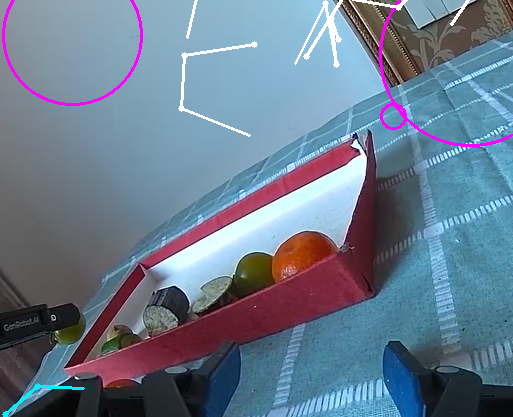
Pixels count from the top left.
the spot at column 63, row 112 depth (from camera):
1.009 metres
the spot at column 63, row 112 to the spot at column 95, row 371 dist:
0.875 metres
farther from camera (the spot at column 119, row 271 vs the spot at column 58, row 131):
the spot at column 58, row 131
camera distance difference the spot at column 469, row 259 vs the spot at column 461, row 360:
0.046 metres
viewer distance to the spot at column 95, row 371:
0.333 metres
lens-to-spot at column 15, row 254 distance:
1.134 metres
